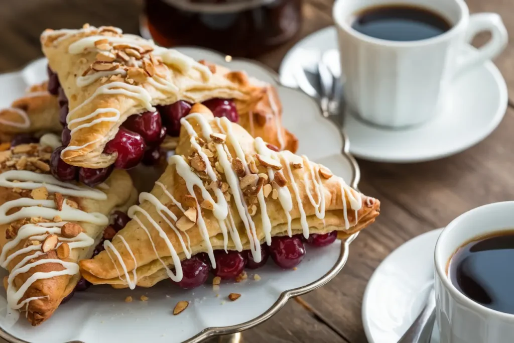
Is the breadth of the coffee cup handle at (489, 46) smaller than 4 cm?
1. Yes
2. No
Answer:
1
Is the breadth of the cherry at (126, 148) smaller than 5 cm?
1. No
2. Yes
Answer:
2
What is the true 3D distance from the triangular pastry at (226, 205) to the coffee cup handle at (489, 46)?
1. 5 cm
2. 11 cm
3. 21 cm
4. 3 cm
Answer:
3
